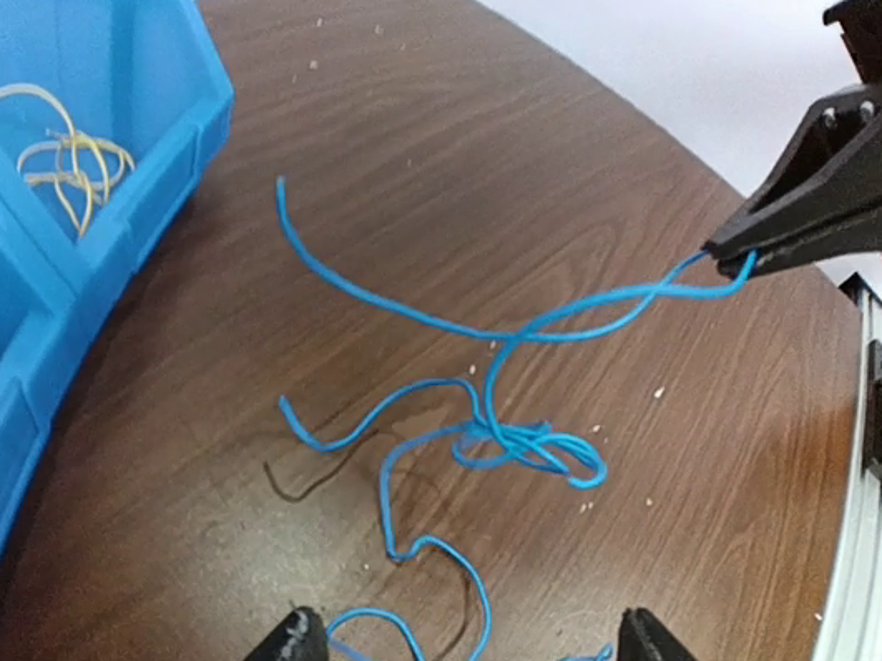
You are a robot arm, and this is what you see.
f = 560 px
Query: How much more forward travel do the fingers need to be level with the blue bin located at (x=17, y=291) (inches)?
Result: Something like 3.1 inches.
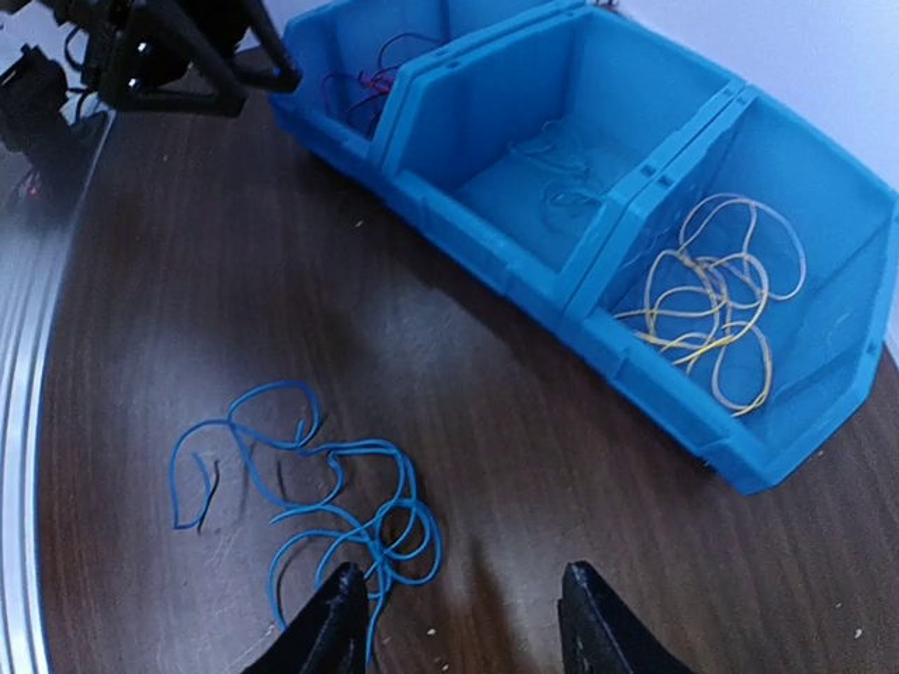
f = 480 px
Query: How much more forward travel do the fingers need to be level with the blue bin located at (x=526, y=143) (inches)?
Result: Something like 14.3 inches.
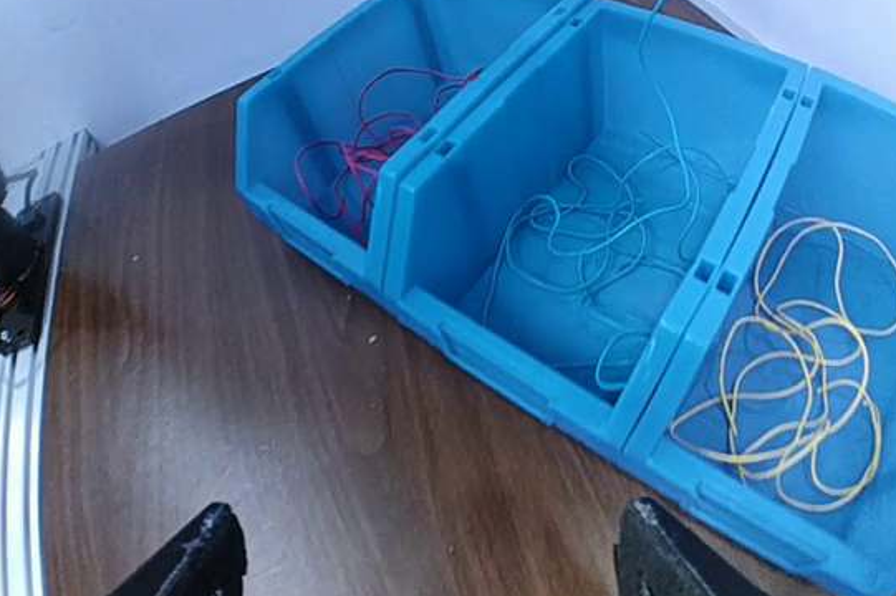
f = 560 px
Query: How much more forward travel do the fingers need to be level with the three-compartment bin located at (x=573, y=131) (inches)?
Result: Something like 12.5 inches.
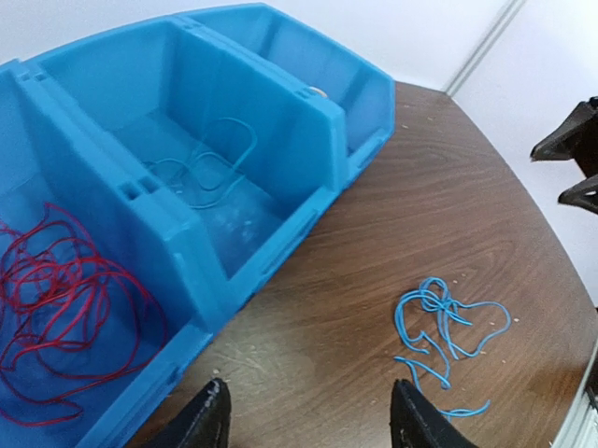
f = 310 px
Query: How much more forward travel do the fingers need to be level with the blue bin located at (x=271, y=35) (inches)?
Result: Something like 14.3 inches.
